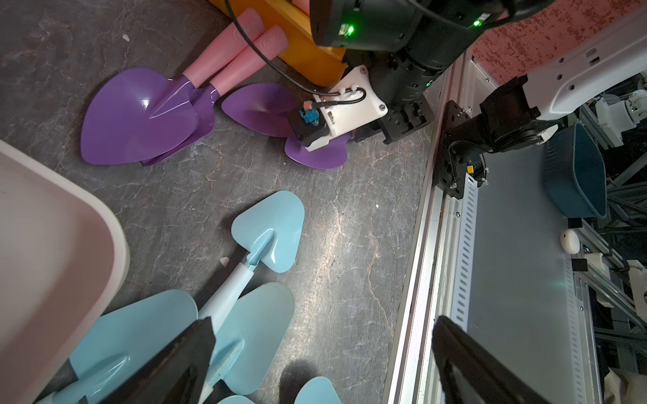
the pink handle at (225, 46) side relative to gripper (left/right) ... Left.
the pink handle at (225, 46) along-axis offset from the jaw tips ... 8.7 in.
